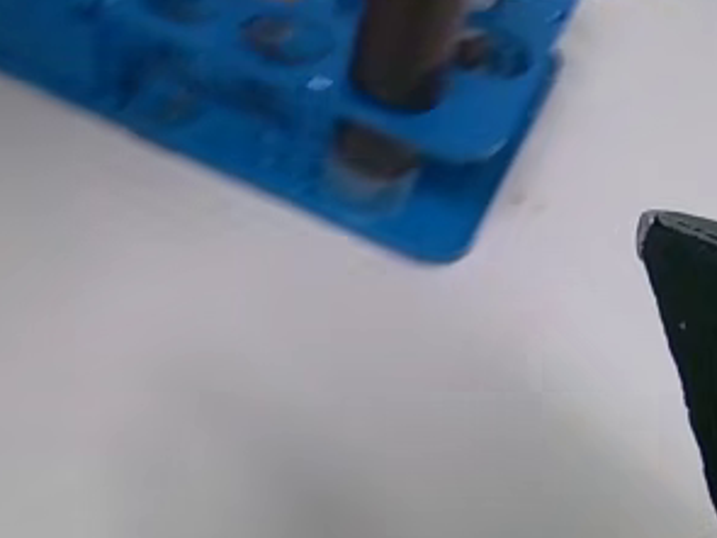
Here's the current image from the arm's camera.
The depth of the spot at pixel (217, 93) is 30.7 cm.
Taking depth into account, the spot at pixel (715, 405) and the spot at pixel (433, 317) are 18.6 cm apart.
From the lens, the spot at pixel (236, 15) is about 28.0 cm away.
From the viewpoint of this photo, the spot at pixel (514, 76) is 29.1 cm away.
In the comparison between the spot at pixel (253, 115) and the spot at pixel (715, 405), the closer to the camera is the spot at pixel (715, 405).
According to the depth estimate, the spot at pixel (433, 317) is 27.8 cm from the camera.
